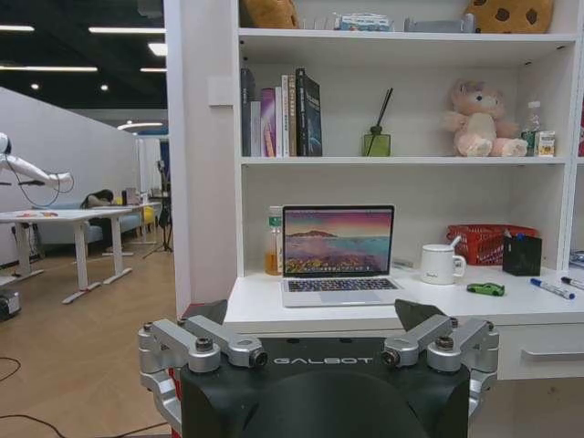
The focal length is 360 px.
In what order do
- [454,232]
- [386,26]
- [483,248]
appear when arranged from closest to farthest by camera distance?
[386,26]
[483,248]
[454,232]

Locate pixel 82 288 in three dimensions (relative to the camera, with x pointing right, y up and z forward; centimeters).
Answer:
(-191.0, -58.2, 322.8)

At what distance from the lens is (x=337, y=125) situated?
3.937 feet

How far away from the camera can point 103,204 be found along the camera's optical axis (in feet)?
16.287

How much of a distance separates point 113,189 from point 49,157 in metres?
1.021

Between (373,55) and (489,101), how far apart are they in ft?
1.309

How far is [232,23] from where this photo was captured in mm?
928

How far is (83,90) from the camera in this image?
170.30 inches

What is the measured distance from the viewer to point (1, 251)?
4.081m

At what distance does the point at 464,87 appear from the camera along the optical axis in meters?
1.164

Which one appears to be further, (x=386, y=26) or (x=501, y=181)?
(x=501, y=181)

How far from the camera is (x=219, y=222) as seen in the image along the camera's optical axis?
4.027ft

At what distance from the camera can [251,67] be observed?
1144 millimetres

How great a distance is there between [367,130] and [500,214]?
569mm

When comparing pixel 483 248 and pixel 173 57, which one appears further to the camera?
pixel 483 248

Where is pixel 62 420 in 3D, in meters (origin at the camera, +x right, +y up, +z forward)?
(-0.986, -0.834, 1.520)

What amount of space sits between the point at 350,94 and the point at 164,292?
269.5 centimetres

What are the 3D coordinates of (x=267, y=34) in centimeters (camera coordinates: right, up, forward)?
(-6.9, 50.0, 94.0)

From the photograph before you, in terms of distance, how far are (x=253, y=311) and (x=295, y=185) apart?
0.571 m

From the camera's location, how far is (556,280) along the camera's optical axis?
0.960m

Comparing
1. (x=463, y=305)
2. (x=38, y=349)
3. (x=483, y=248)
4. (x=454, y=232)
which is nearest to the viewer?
(x=463, y=305)

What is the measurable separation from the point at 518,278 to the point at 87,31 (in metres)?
6.663

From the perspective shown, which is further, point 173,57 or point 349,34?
point 173,57
